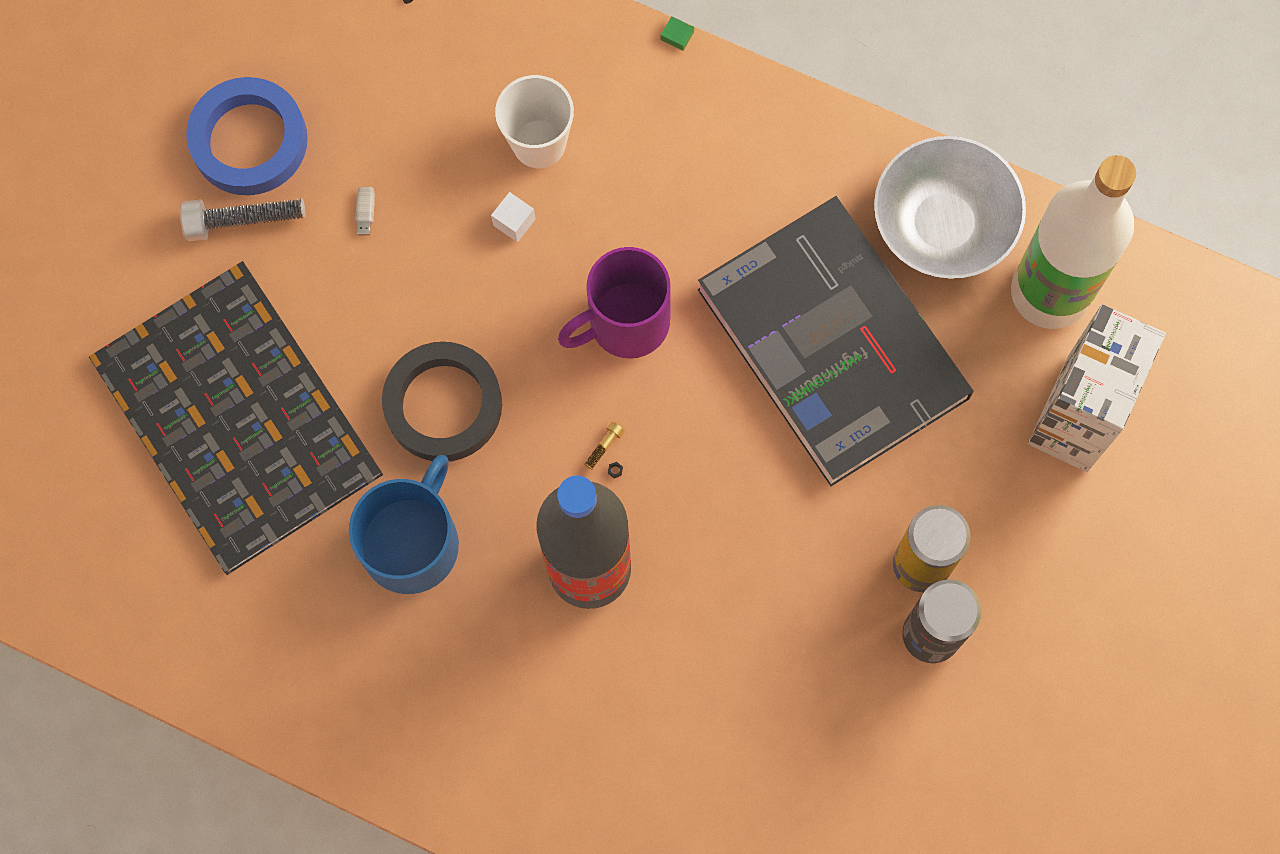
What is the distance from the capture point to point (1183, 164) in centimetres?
289.0

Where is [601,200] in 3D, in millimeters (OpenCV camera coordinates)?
(-37, -216, 2027)

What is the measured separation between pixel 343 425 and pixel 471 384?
125mm

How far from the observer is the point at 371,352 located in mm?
1991

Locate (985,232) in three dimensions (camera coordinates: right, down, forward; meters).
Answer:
(0.327, -0.184, 2.009)

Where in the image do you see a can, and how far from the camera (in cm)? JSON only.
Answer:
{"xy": [941, 621], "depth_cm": 178.6}

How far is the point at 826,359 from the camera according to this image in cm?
195.5

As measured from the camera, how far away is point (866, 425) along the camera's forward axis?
1938 mm

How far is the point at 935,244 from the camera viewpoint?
2009mm

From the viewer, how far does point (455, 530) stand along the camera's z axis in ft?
6.31

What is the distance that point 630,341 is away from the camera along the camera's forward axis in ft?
6.35

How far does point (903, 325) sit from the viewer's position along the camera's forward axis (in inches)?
77.25

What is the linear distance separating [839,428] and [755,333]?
0.12m

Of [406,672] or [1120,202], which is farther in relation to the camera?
[406,672]

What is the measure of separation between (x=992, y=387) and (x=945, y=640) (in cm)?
29.7

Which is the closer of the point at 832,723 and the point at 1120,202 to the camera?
the point at 1120,202

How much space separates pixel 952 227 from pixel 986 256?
4.7 centimetres
